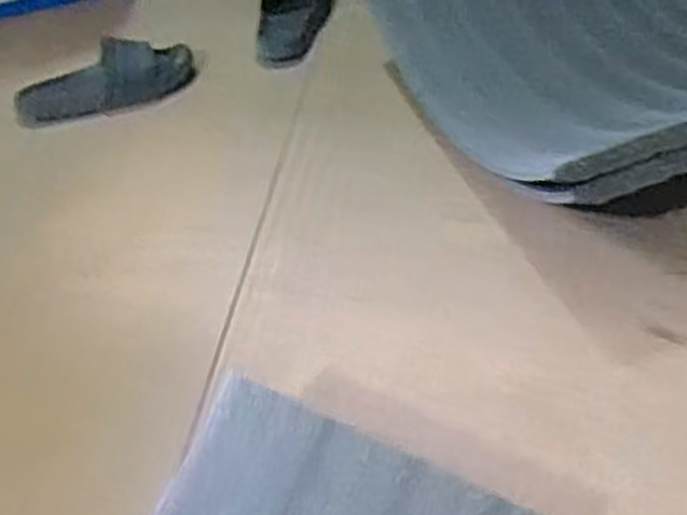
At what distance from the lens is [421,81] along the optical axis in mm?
1181

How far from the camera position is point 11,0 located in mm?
1564

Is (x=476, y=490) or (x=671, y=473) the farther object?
(x=671, y=473)

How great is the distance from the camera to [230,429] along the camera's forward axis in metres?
0.684

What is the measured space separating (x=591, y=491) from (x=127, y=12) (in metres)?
1.258

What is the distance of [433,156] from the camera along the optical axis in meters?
1.077

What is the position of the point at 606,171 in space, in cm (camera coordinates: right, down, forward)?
(25.6, -8.3, 81.5)

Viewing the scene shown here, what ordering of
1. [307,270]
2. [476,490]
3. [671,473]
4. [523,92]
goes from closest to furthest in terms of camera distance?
[476,490] → [671,473] → [307,270] → [523,92]

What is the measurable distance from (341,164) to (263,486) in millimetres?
531

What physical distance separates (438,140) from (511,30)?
0.246m

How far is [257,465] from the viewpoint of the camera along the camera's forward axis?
66.3cm

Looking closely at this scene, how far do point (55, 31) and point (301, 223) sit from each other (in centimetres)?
80.9

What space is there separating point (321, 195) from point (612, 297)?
1.224 ft

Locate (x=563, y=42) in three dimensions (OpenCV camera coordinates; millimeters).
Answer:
(313, -306, 1195)

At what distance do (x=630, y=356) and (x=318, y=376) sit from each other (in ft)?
0.998

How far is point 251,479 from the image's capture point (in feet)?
2.161

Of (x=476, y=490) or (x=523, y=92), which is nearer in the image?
(x=476, y=490)

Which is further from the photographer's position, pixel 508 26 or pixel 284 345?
pixel 508 26

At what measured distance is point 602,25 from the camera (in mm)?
1201

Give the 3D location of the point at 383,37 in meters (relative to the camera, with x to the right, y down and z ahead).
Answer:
(0.060, -0.328, 1.260)

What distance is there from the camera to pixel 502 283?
0.902 meters

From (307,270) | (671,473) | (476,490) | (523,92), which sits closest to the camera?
(476,490)

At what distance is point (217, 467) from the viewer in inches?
26.46
